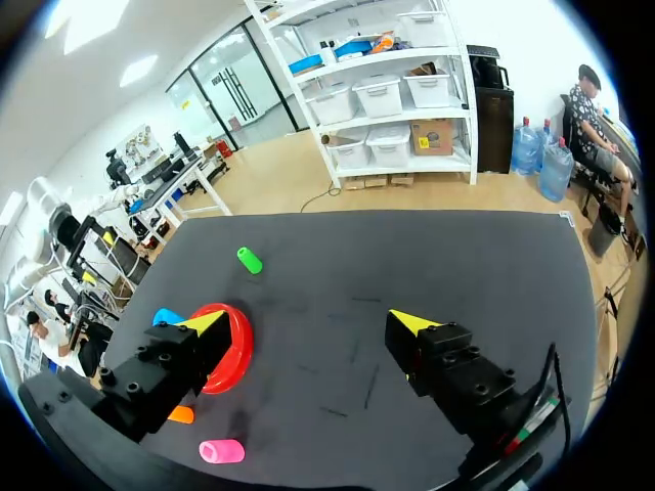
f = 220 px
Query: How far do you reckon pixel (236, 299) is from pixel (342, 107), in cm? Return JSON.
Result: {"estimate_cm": 128.5}
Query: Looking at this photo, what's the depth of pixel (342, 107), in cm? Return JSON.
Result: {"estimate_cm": 119.0}
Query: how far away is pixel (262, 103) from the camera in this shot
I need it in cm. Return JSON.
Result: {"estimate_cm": 302.1}
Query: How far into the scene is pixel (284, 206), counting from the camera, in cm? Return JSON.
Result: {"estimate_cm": 189.4}
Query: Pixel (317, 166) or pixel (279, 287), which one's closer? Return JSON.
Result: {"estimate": "pixel (279, 287)"}
